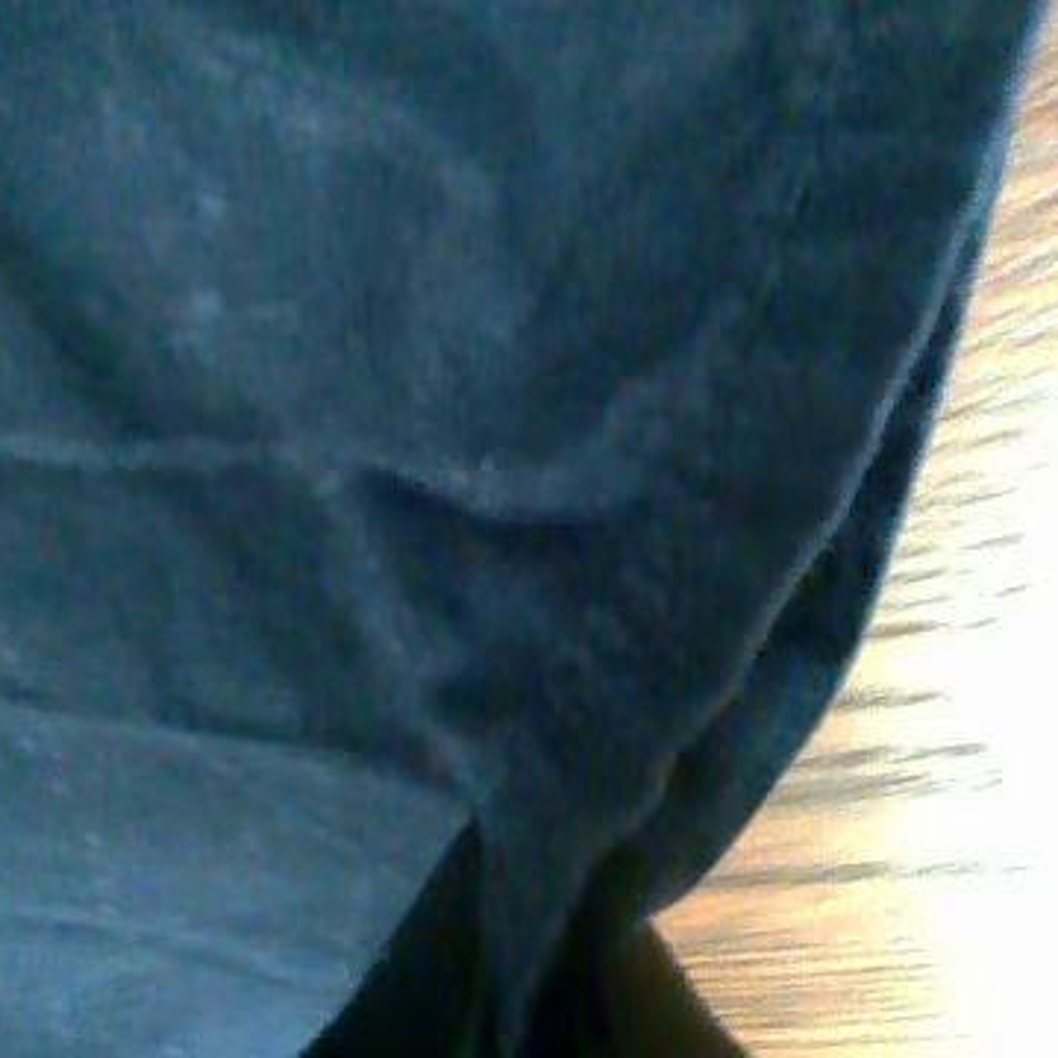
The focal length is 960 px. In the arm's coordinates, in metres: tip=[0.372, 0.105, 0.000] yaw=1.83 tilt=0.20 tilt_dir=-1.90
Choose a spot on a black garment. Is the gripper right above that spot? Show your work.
Black garment: at (268, 380)
Spot straight below the gripper: (542, 796)
Offset right in the image ≈ -0.029 m
Offset up in the image ≈ 0.046 m
Image right, in the arm's axes = (cos(yaw), sin(yaw)) = (cos(1.83), sin(1.83)) = (-0.256, 0.967)
Image up, in the arm's axes = (-sin(yaw), cos(yaw)) = (-0.967, -0.256)
Move = offset right × image right + offset up × image up = -0.029 × (-0.256, 0.967) + 0.046 × (-0.967, -0.256) = (-0.037, -0.040) m
Goal = tip + move = (0.372, 0.105) + (-0.037, -0.040) = (0.335, 0.065) m
Distance to move = √((-0.037)² + (-0.040)²) = 0.054 m
Lined up (within 0.02 m)? 0.054 ≥ 0.02, so no
